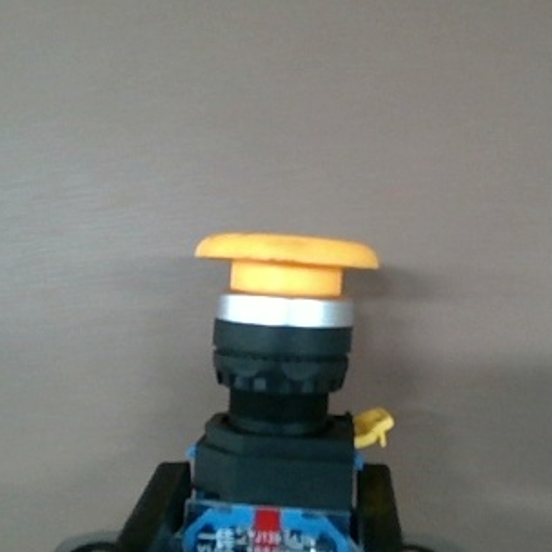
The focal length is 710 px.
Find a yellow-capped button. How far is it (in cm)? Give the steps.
Position in the image: (304, 266)
Endpoints: (285, 294), (289, 234)
Span in pixels = √((289 − 285)² + (294 − 234)²) = 60 px
Actual span ≈ 1.2 cm
Depth = focal length × actual span ÷ span in pixels = 710 × 1.2 ÷ 60 = 14.2 cm
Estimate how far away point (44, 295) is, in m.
0.186
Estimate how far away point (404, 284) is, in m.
0.182
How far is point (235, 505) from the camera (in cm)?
13.5
